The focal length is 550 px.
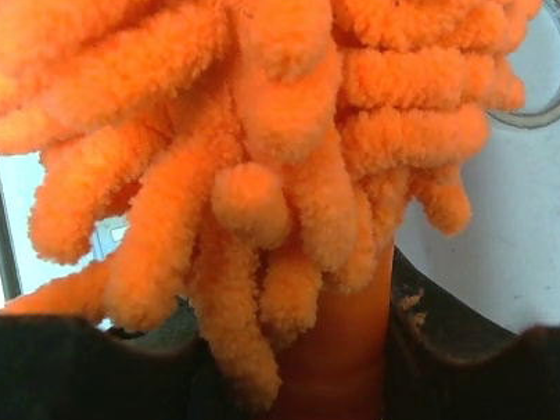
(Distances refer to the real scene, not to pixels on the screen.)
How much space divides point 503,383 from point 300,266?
0.127 ft

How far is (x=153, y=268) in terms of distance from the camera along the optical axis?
2.71 inches

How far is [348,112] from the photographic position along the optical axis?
76 millimetres

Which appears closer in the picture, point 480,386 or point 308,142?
point 480,386

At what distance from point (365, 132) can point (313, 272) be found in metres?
0.02

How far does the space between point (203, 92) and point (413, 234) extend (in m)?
0.23

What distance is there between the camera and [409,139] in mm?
75

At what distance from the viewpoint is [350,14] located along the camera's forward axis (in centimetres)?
6.9

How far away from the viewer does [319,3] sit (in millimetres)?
60

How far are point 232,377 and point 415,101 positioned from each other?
4.5 cm

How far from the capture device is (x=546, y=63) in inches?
12.12

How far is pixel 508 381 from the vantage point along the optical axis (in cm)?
3.8

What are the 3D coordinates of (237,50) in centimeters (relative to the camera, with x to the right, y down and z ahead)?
(-0.5, -2.0, 6.8)

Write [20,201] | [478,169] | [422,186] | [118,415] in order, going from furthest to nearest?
[478,169]
[20,201]
[422,186]
[118,415]

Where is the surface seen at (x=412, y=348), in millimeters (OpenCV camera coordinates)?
(18, 19, 74)

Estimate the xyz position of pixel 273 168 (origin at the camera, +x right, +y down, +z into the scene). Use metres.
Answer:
(-0.001, -0.005, 0.070)

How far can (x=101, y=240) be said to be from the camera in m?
0.24

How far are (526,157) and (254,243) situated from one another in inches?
10.83

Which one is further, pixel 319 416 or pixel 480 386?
pixel 319 416

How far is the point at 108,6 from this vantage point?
2.40 inches

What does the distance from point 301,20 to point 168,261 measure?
0.109 ft

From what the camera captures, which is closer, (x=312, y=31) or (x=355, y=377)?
(x=312, y=31)

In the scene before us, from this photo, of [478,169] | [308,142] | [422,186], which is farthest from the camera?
[478,169]
